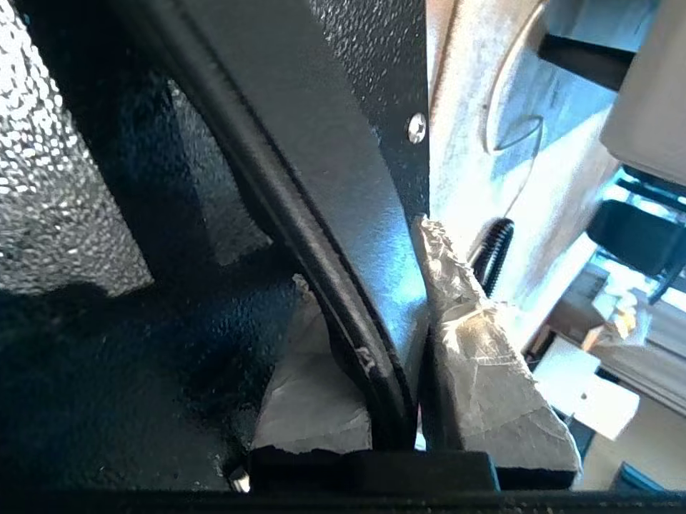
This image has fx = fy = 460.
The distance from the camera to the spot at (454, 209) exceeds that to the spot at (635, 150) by 11.8 centimetres.
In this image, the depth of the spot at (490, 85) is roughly 60.5 centimetres.
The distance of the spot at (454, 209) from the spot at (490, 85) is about 19.6 centimetres.
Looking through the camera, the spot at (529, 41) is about 63.2 centimetres away.
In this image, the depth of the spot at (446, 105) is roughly 54.2 centimetres.
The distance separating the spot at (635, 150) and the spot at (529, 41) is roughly 20.9 centimetres.
